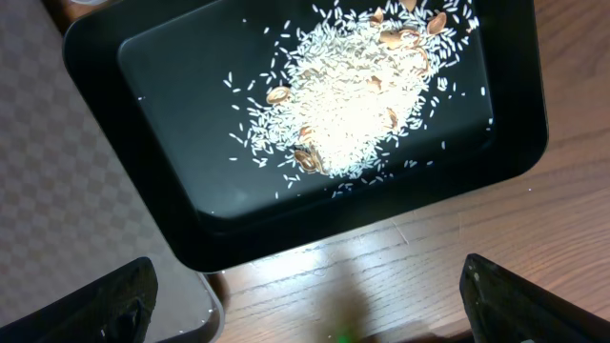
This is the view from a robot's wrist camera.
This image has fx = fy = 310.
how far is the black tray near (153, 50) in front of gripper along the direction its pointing About 0.16 m
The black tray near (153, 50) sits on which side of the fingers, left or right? Left
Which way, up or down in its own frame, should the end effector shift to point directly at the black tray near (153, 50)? Up
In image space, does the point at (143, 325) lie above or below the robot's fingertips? Below
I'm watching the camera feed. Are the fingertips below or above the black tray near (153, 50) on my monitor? Below
